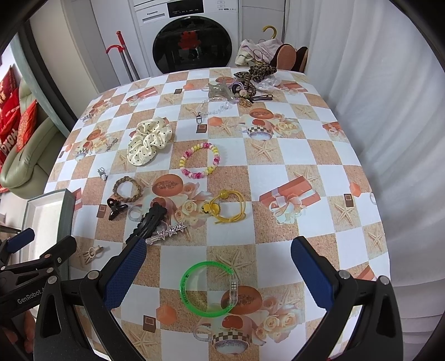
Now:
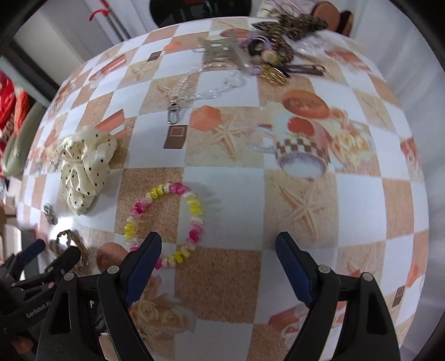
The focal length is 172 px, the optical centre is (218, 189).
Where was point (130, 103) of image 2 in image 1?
[169, 115]
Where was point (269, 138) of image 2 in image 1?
[244, 127]
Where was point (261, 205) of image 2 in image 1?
[244, 149]
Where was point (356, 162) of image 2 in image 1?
[289, 133]
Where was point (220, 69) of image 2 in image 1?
[218, 100]
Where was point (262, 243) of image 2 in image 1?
[247, 163]
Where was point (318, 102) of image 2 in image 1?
[267, 112]
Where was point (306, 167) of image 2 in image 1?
[262, 136]
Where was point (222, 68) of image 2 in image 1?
[220, 100]
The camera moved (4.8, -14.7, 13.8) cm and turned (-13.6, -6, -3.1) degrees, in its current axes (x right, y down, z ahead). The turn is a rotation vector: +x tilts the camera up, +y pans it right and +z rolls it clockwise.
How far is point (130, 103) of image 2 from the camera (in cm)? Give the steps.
In image 1: (169, 115)
Lens distortion: too large to triangulate
Depth by eye: about 17.6 cm
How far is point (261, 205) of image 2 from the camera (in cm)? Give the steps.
In image 1: (244, 149)
Lens distortion: small
Corrected for the turn = (244, 149) rotated by (13.6, 6, 3.1) degrees = (270, 103)
Parallax in y = 103 - 205 = -102 px
Pixels from centre = 103 - 189 = -86 px
Depth = (focal length * move down - pixels from centre * move ahead) / parallax = (172 * (-14.7) - (-86) * 13.8) / (-102) = (-2528.4 - (-1186.8)) / (-102) = -1341.6 / (-102) = 13.2 cm
